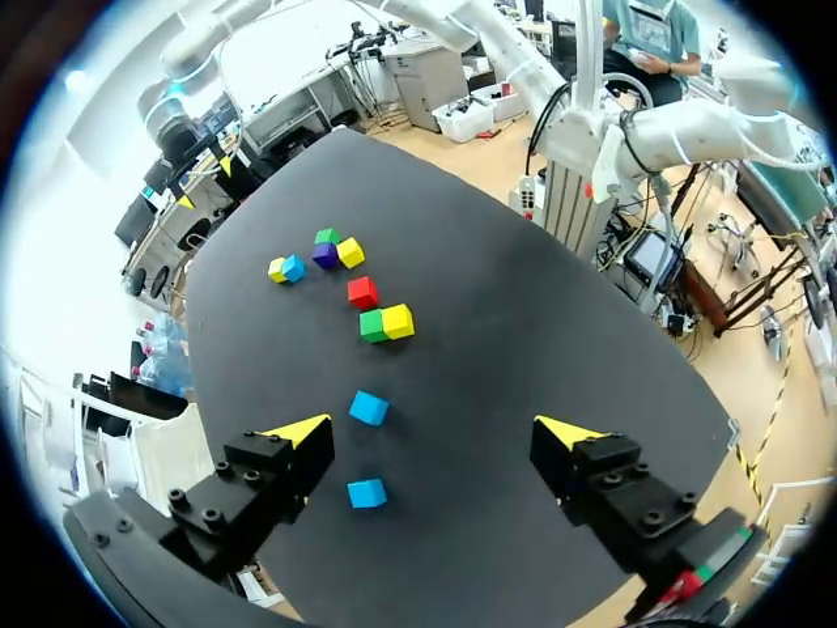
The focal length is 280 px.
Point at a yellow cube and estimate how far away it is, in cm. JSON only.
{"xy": [396, 317], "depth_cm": 32.8}
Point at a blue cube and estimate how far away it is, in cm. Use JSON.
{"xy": [368, 408], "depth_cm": 29.1}
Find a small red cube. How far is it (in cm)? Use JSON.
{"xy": [361, 288], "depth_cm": 35.7}
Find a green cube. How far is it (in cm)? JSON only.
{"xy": [370, 319], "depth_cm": 33.5}
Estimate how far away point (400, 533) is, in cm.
24.9
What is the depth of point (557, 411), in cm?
26.9
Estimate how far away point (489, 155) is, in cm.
158.0
